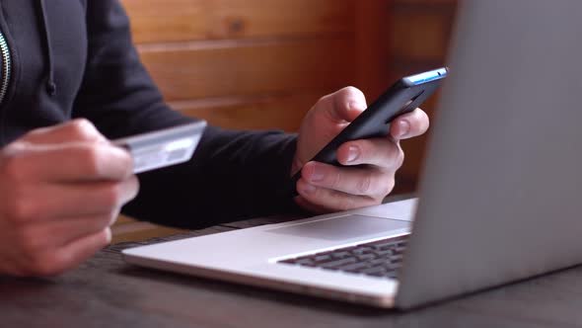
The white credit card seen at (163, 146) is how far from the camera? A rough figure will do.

The depth of the white credit card seen at (163, 146) is 0.78 meters.

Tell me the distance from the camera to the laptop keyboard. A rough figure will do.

The laptop keyboard lies at roughly 0.82 meters from the camera.

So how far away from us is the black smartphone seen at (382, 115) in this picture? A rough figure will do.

The black smartphone seen at (382, 115) has a depth from the camera of 0.97 meters.

